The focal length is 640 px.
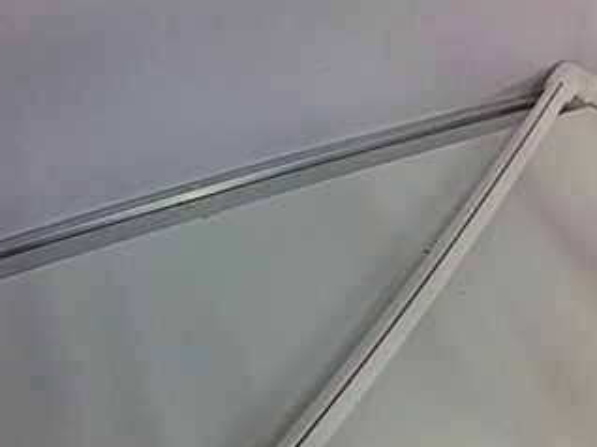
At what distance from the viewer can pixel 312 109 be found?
1.878 ft

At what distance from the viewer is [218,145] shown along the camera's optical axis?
562 mm

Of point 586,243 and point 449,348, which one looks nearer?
point 449,348

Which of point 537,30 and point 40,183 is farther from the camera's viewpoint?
point 537,30

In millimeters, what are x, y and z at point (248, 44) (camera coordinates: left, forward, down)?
(38, 485, -140)

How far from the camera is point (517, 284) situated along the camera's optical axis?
0.522 meters

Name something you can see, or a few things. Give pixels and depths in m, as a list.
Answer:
- low pipe (421, 284): 0.503 m

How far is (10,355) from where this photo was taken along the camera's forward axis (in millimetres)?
462

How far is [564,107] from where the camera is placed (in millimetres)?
651

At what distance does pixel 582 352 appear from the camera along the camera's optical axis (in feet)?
1.603

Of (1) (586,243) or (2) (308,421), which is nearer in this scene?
(2) (308,421)

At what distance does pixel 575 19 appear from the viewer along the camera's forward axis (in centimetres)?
61.0

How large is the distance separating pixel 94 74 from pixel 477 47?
0.360 metres

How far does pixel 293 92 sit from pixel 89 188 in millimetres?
197

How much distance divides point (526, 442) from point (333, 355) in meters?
0.164

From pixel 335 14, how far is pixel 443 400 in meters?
0.312

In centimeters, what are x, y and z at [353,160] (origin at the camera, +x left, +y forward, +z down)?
(-5.2, 59.7, -5.9)

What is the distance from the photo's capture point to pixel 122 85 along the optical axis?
0.466 meters
